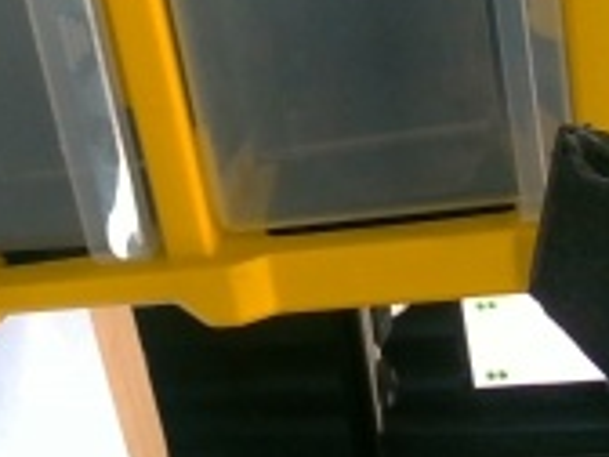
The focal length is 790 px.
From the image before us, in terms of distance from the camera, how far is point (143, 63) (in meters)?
0.174

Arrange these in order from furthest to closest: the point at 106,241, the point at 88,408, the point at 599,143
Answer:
1. the point at 88,408
2. the point at 106,241
3. the point at 599,143

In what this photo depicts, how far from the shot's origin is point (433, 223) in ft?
0.619

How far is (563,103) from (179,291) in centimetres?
9.4

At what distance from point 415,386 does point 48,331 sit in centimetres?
112.0

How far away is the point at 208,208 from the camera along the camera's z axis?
190 millimetres

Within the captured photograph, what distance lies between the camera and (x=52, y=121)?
0.607 ft

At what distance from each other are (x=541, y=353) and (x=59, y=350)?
1132mm

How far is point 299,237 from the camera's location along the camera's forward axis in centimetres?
19.3

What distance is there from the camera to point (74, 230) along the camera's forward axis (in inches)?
7.65

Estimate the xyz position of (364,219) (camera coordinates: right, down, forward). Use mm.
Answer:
(13, -2, 190)

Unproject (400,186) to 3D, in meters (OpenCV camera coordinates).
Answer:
(0.021, -0.010, 0.185)

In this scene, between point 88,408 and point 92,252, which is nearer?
point 92,252

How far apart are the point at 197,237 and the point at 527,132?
0.251 ft

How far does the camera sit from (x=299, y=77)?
0.177 metres

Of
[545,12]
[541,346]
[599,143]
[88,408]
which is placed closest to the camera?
[599,143]

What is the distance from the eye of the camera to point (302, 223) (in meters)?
0.191

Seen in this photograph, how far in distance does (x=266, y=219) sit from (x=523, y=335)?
4.056ft

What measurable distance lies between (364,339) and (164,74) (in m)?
0.994

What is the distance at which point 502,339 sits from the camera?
4.492 ft

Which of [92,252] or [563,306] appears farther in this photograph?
[92,252]

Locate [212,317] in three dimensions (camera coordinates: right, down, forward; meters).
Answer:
(-0.023, 0.021, 0.190)

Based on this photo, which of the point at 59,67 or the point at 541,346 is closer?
the point at 59,67
